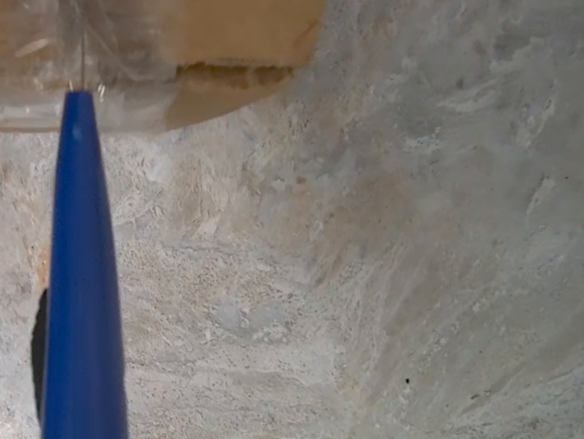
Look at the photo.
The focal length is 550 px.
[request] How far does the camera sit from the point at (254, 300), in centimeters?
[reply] 33.1 centimeters
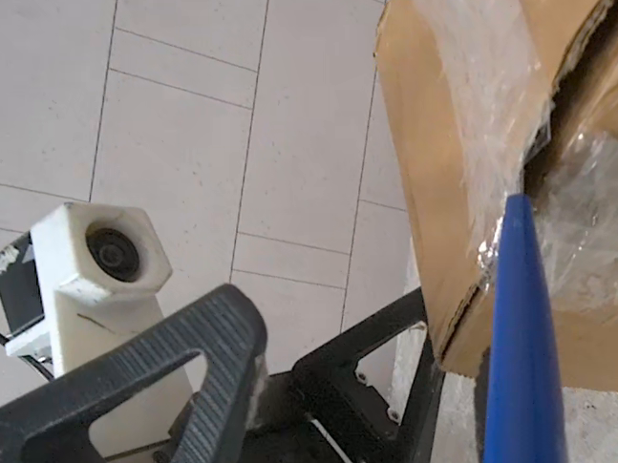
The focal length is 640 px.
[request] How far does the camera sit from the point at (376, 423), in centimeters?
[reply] 24.9 centimeters
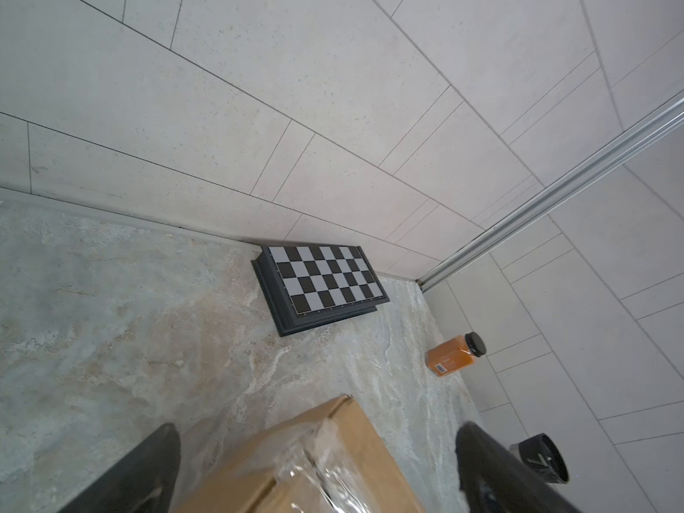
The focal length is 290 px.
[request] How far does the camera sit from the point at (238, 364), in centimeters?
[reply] 33.6 centimeters
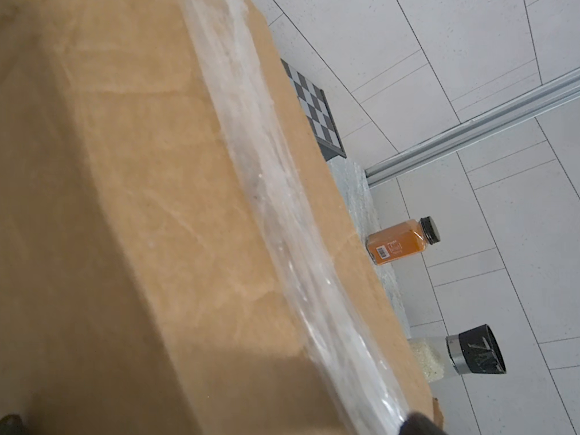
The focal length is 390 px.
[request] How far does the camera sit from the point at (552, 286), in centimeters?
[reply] 74.4 centimeters
